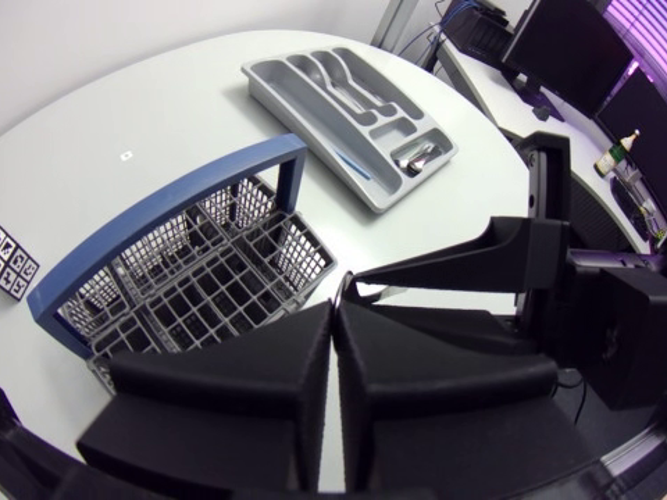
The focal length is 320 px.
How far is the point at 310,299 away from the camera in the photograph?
379 mm

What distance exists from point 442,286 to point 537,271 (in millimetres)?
41

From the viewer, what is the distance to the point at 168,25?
1.596ft

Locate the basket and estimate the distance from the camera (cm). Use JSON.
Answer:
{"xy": [192, 264], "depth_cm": 23.3}

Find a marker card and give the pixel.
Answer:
(4,257)

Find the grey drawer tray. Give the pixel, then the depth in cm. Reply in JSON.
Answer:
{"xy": [353, 103], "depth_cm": 59.0}

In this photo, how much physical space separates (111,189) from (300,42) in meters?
0.595

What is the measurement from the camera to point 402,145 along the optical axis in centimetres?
51.0

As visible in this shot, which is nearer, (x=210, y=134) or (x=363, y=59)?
(x=210, y=134)

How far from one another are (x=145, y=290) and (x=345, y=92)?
55.6cm

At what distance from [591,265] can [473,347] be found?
6.3 centimetres

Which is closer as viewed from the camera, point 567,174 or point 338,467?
point 567,174

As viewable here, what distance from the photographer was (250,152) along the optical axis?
183 mm

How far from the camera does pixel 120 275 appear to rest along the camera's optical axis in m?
0.211

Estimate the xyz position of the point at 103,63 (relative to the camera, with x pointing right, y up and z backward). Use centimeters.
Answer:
(-47.6, 37.2, -43.1)

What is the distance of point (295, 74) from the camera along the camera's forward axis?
507 millimetres

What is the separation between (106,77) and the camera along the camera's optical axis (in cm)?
44.4

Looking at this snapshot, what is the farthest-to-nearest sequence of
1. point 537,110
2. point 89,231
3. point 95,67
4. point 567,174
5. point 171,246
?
point 537,110
point 95,67
point 89,231
point 171,246
point 567,174

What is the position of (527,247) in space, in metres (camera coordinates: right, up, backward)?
(0.076, 0.000, -0.108)

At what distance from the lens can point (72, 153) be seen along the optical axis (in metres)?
0.357
